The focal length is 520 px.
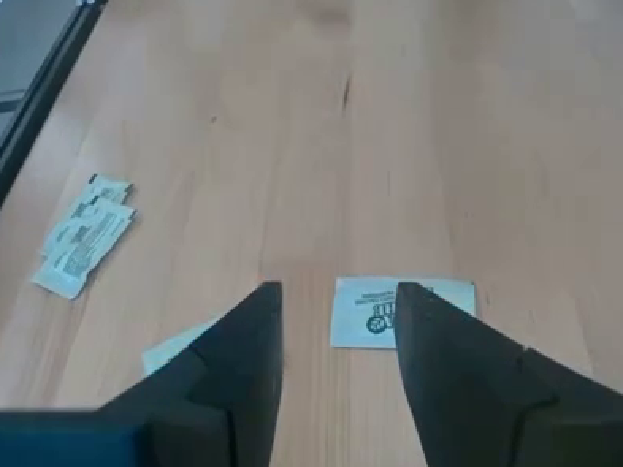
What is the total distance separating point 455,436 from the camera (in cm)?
8.0

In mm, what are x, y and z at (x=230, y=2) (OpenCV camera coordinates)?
(-69, -195, 428)

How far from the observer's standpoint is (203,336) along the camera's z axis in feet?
0.259

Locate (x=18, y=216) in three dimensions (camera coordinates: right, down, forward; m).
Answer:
(-0.190, -0.011, 0.325)

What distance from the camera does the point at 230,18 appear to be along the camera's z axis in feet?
1.351

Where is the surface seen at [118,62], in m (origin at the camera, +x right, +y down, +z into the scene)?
(-0.157, -0.139, 0.409)

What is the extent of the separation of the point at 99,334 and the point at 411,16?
0.291 meters

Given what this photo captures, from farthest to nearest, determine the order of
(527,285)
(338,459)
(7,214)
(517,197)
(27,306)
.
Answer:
1. (7,214)
2. (27,306)
3. (517,197)
4. (527,285)
5. (338,459)

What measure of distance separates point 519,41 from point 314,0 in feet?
0.532

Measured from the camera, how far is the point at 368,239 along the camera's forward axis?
0.852 feet

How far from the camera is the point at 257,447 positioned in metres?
0.072

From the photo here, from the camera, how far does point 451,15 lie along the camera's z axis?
0.355 m

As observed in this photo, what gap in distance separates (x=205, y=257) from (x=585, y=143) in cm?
20.6

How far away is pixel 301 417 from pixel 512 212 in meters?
0.138

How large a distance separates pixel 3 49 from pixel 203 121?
251.3cm

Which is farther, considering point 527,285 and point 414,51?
point 414,51

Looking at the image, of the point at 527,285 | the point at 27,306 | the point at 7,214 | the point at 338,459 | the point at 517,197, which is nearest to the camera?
the point at 338,459

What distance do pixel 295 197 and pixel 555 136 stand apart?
141mm

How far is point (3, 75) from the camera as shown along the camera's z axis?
7.101 feet

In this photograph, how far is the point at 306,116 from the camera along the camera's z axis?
32.3 centimetres

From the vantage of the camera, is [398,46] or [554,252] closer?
[554,252]

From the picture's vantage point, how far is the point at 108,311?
0.266 metres

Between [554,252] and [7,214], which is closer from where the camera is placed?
[554,252]
